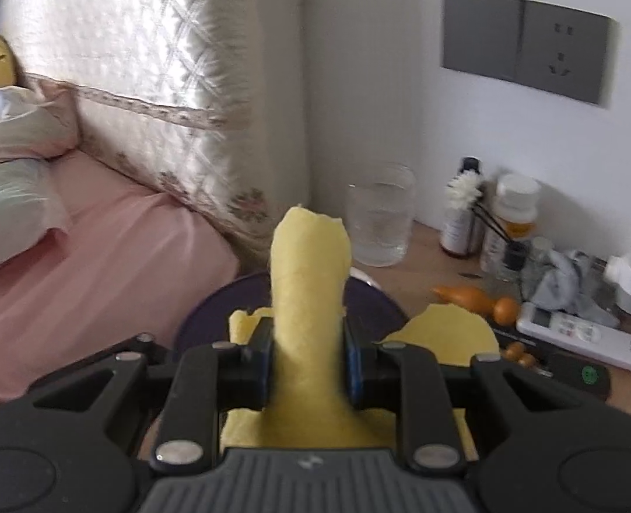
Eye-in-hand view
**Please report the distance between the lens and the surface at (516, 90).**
around 0.371m

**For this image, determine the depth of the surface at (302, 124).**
around 0.555m

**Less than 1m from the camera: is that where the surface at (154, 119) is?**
yes

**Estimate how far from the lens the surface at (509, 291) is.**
around 0.392m

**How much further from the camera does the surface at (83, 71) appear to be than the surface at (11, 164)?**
around 0.099m

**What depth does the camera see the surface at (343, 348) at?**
around 0.114m

